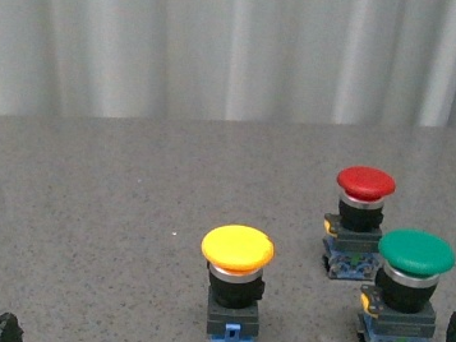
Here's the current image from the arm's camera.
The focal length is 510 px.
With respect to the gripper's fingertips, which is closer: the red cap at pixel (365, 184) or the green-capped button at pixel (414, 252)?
green-capped button

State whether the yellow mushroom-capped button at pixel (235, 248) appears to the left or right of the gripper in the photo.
right

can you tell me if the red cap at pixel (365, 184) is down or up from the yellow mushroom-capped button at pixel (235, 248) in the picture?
up

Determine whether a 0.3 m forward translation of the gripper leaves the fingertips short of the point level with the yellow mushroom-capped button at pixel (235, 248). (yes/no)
no

